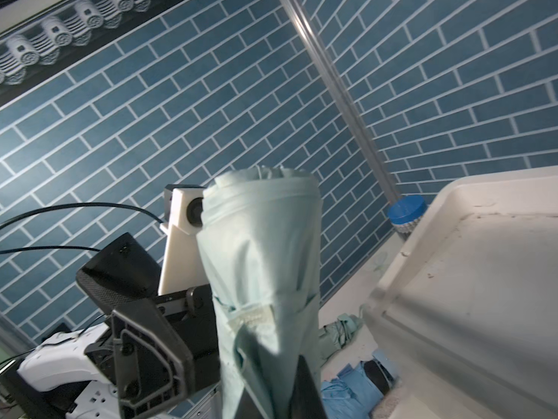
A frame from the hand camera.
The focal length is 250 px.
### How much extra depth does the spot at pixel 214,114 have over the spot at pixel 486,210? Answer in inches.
It's 16.7 inches deeper.

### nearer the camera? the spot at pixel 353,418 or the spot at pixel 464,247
The spot at pixel 464,247 is closer.

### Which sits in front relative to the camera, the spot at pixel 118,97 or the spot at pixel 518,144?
The closer one is the spot at pixel 518,144.

